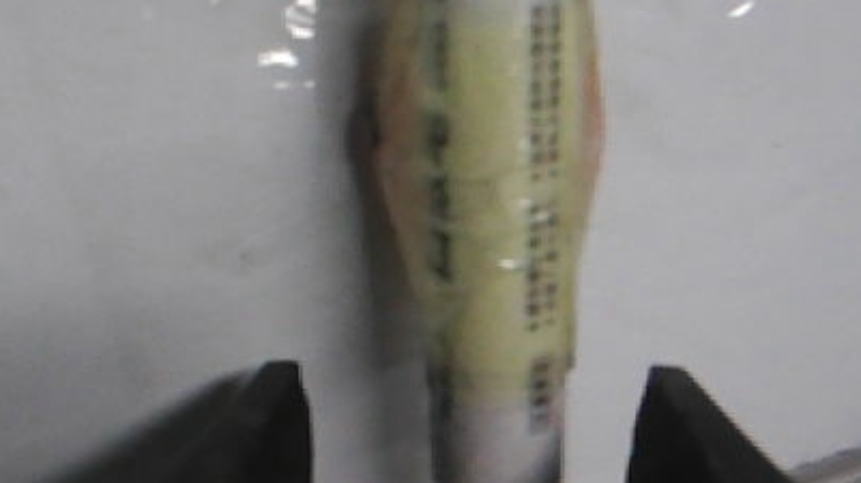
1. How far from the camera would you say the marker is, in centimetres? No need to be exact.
Estimated at 12 cm.
